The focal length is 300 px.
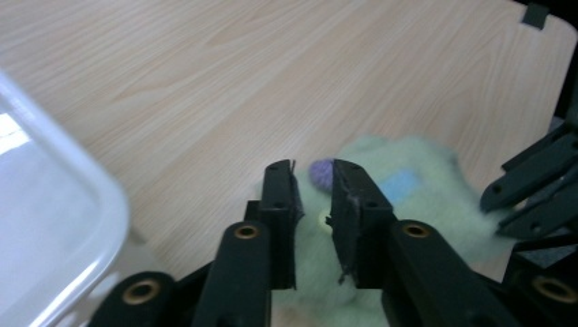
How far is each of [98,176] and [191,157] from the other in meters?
0.10

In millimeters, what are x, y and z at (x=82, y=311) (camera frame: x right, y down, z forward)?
(-65, 46, 92)

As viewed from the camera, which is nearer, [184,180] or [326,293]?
[326,293]

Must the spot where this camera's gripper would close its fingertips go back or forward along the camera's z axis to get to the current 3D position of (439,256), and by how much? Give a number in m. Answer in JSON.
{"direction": "back", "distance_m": 0.055}

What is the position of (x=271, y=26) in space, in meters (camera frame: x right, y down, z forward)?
(-0.015, -0.123, 0.264)

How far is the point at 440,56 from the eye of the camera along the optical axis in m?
0.26

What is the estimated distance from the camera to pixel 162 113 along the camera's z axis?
20.1cm

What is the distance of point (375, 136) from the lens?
0.20m

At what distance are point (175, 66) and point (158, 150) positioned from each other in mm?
79

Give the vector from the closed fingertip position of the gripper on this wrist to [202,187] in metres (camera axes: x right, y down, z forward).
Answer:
(-0.061, 0.006, 0.061)

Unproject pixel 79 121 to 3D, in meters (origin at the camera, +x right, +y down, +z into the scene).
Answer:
(-0.137, -0.027, 0.191)

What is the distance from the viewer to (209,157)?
186 millimetres

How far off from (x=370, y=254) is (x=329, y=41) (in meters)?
0.23

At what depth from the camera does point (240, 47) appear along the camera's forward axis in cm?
24.6

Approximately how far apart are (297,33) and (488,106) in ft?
0.56

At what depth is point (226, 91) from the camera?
0.22 metres

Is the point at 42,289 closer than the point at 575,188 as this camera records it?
Yes

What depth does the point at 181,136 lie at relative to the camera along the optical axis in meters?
0.19

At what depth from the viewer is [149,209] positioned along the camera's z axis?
164 millimetres

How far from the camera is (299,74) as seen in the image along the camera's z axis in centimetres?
23.4

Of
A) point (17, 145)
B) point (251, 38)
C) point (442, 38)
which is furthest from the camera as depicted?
point (442, 38)

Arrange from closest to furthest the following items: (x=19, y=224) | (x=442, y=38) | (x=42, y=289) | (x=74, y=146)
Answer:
(x=42, y=289) → (x=74, y=146) → (x=19, y=224) → (x=442, y=38)

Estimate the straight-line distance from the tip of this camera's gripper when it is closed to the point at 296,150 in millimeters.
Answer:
83

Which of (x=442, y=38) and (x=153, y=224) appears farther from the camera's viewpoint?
(x=442, y=38)

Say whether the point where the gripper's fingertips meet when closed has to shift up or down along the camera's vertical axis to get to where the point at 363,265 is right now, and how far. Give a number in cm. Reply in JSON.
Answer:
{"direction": "down", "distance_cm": 1.8}

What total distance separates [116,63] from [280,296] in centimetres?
20.6

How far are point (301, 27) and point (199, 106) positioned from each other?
0.13m
